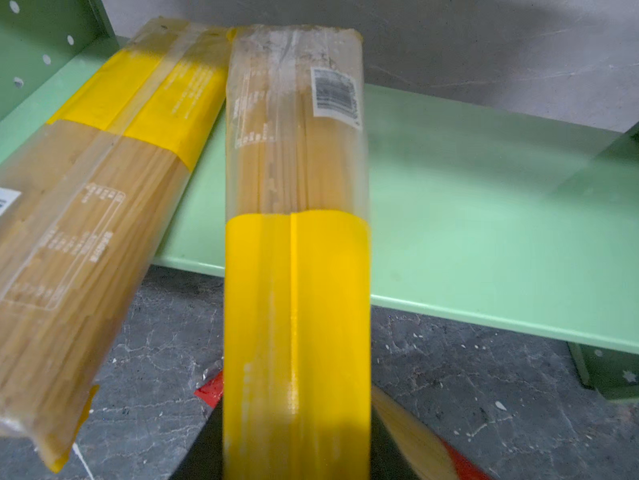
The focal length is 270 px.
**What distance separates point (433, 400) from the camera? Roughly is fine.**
0.24 m

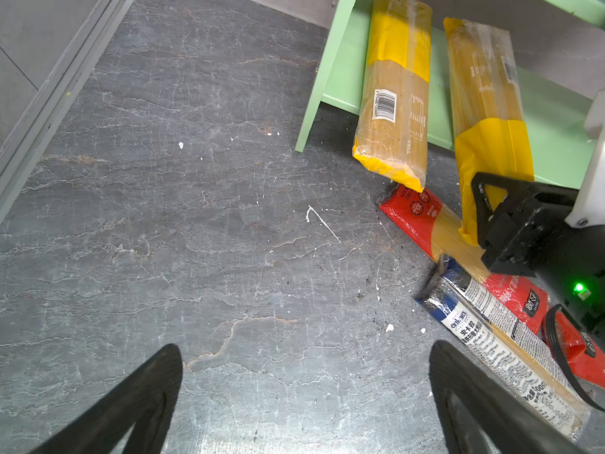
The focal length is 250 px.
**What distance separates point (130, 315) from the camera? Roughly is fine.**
0.29 m

